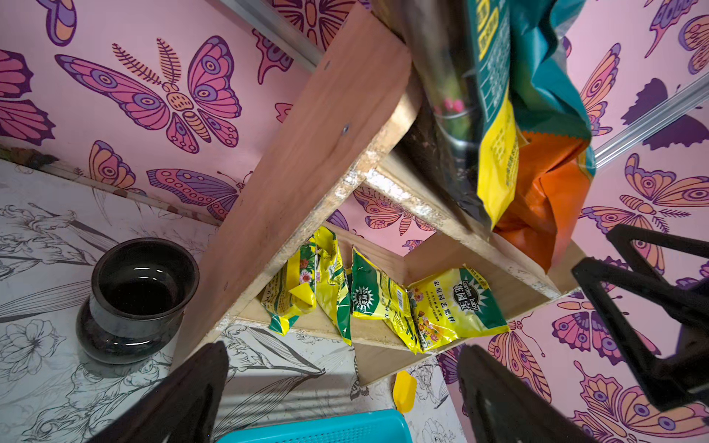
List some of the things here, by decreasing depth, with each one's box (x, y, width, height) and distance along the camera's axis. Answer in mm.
1. small yellow object: [393, 371, 24, 42], 623 mm
2. yellow green packet: [408, 267, 102, 85], 416 mm
3. yellow green packet: [351, 247, 71, 107], 377 mm
4. yellow green packet: [314, 227, 38, 119], 320 mm
5. black ceramic pot: [76, 238, 123, 126], 301 mm
6. yellow green packet: [261, 236, 57, 100], 219 mm
7. teal orange bag: [495, 0, 124, 271], 196 mm
8. wooden shelf: [173, 3, 410, 382], 167 mm

